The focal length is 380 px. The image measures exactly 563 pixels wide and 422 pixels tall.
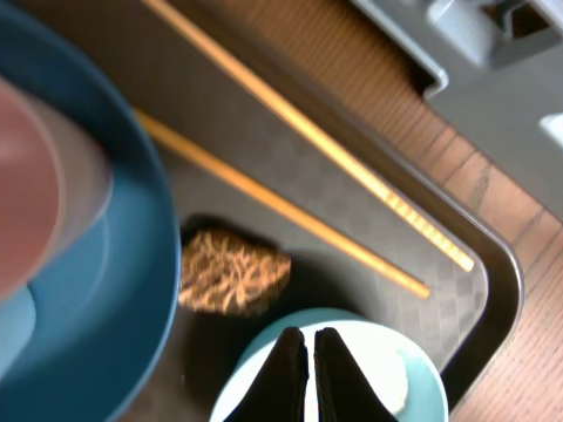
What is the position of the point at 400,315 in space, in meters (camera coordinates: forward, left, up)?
(0.227, -0.073, -0.064)

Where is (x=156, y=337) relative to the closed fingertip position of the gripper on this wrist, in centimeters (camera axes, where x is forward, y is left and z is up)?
(6.9, 5.9, -1.9)

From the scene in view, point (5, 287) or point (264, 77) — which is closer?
point (5, 287)

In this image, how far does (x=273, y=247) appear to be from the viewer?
0.698ft

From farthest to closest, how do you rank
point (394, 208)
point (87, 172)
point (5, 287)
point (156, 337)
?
point (394, 208) > point (156, 337) > point (87, 172) > point (5, 287)

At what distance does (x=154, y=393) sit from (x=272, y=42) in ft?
0.658

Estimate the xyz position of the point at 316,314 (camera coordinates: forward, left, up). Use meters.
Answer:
(0.207, -0.019, -0.057)

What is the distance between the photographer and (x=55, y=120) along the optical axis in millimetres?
135

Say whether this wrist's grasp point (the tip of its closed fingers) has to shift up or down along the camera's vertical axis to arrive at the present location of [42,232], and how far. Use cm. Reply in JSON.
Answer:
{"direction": "up", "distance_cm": 2.7}

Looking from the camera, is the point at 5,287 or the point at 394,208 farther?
the point at 394,208

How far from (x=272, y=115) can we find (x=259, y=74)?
21 millimetres

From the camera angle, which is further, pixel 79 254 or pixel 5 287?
pixel 79 254

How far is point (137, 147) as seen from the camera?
0.530ft

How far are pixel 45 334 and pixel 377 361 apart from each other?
17.5cm

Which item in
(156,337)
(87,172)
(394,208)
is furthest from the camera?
(394,208)

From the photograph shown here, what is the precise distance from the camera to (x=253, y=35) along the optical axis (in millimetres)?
185

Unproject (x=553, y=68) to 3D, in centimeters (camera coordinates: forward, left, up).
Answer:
(12.9, -9.8, 5.2)

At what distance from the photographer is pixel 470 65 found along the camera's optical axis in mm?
157

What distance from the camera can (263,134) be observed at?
0.204 meters

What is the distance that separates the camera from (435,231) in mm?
221

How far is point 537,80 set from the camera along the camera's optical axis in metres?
0.139

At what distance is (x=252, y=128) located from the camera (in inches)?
7.98

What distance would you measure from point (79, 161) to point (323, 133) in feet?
0.388

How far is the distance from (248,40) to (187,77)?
0.118 feet

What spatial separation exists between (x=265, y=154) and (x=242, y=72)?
0.043 m

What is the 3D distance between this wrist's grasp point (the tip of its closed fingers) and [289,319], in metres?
0.117

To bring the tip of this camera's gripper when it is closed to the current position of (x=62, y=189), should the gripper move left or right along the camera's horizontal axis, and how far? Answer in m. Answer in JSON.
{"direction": "left", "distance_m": 0.070}
